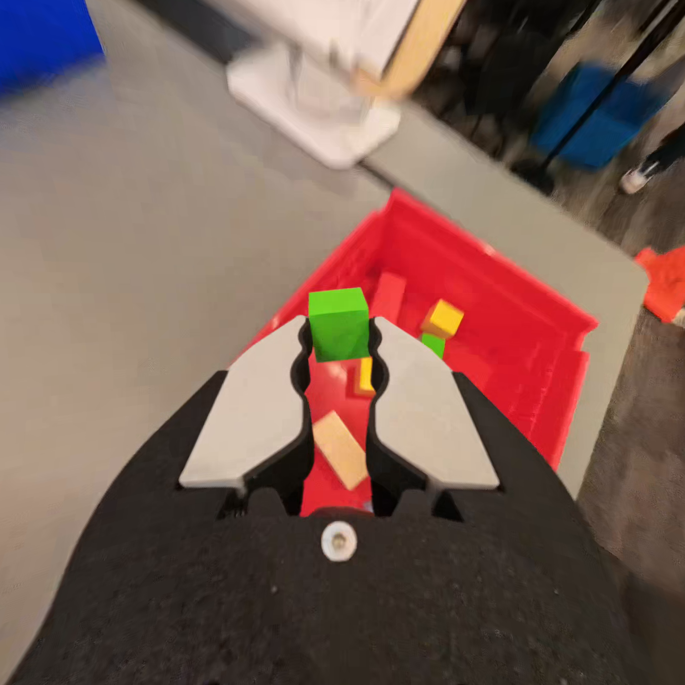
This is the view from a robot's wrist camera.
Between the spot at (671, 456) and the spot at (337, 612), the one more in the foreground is the spot at (337, 612).
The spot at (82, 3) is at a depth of 33.4 centimetres.
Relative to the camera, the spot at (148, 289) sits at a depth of 29.2 centimetres.
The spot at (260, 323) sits 30.2 centimetres from the camera.
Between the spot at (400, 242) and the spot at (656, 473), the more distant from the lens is the spot at (656, 473).
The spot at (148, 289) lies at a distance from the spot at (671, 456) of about 177.9 centimetres.
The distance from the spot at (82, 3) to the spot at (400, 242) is 46.6 centimetres.
